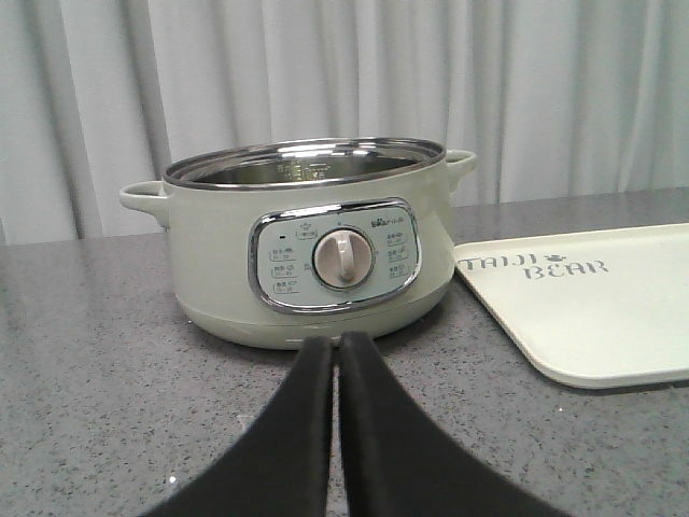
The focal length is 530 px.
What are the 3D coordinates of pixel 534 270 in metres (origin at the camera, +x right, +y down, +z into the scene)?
(0.195, 0.035, 0.518)

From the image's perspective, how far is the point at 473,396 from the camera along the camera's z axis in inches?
13.34

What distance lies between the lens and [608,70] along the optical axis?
76.7 cm

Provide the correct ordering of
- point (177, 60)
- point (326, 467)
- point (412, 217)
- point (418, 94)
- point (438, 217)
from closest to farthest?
point (326, 467), point (412, 217), point (438, 217), point (177, 60), point (418, 94)

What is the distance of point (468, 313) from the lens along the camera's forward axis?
0.448 m

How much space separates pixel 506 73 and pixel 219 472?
0.779 metres

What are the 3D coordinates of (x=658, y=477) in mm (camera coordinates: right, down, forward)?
(161, 121, 265)

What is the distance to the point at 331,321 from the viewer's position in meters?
0.368

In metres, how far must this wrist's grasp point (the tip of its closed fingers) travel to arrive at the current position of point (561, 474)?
0.211

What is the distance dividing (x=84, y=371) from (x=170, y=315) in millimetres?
99

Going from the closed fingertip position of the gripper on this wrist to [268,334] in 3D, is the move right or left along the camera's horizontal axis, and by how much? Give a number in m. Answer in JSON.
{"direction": "left", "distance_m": 0.045}

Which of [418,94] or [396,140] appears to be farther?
[418,94]

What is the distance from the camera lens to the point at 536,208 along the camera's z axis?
0.758 m

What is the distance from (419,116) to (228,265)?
489 mm

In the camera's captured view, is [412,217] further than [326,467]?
Yes

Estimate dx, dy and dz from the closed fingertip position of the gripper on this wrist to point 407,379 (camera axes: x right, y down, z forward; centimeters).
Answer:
(5.0, 6.9, 24.1)

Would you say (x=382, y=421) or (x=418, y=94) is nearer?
(x=382, y=421)

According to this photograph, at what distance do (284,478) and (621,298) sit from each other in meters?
0.454

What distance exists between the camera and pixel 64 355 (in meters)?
0.436

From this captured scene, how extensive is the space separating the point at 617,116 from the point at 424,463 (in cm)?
84.6

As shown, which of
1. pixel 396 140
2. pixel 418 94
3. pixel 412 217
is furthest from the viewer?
pixel 418 94

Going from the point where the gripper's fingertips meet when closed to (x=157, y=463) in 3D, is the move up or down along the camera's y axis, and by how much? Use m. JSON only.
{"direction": "down", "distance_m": 0.099}

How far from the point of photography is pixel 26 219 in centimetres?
76.8

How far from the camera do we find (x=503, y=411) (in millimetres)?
322

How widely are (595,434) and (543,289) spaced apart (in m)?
0.192

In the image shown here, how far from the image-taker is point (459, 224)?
707 millimetres

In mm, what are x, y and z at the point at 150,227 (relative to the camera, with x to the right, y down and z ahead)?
(-267, -10, 781)
